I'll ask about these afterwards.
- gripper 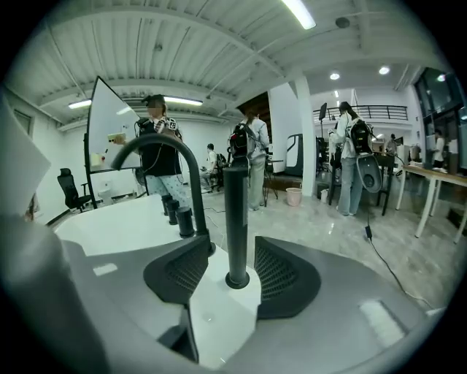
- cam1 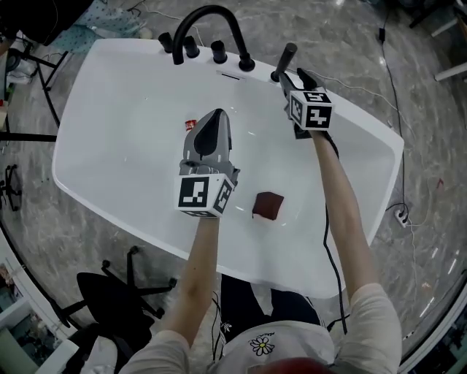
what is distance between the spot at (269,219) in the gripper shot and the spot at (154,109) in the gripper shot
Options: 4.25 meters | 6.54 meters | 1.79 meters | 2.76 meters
1.79 meters
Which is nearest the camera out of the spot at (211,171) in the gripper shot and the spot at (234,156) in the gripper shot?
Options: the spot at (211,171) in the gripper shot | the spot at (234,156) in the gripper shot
the spot at (234,156) in the gripper shot
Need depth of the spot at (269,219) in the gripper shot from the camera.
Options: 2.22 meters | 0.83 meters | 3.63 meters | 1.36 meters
1.36 meters
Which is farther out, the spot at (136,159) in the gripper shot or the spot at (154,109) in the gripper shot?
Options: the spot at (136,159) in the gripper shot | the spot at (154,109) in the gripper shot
the spot at (136,159) in the gripper shot
